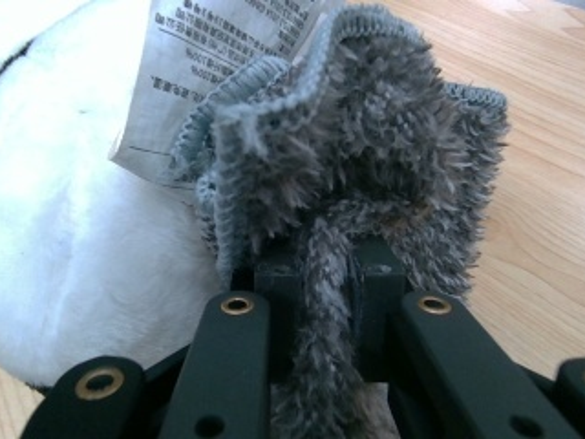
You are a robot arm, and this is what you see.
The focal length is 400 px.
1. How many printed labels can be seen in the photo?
There is one printed label.
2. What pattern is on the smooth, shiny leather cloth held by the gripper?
The held cloth is fluffy, not smooth leather.
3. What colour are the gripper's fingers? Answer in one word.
Black
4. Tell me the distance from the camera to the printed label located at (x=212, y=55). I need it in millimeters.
It's roughly 91 mm from the lens.
